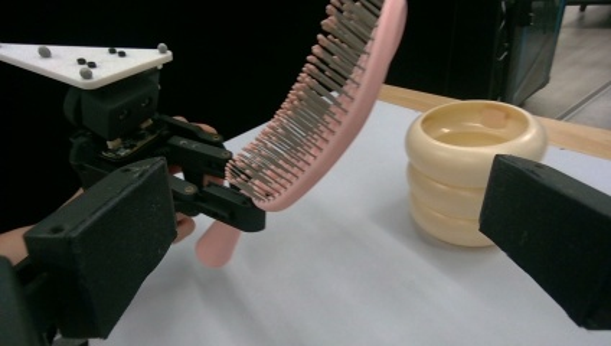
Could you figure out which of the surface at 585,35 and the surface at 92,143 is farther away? Out of the surface at 585,35 and the surface at 92,143, the one further from the camera is the surface at 585,35.
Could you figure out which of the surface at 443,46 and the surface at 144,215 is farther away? Out of the surface at 443,46 and the surface at 144,215, the one further from the camera is the surface at 443,46.
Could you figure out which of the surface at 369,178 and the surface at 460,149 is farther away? Out of the surface at 369,178 and the surface at 460,149, the one further from the camera is the surface at 369,178.
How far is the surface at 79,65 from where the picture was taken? From where the picture was taken, the surface at 79,65 is about 0.182 m away.
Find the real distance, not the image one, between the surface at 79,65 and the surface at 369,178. As the crow flies, the surface at 79,65 to the surface at 369,178 is 0.299 m.
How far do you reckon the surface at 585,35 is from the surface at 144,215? The estimated distance from the surface at 144,215 to the surface at 585,35 is 3.458 m.
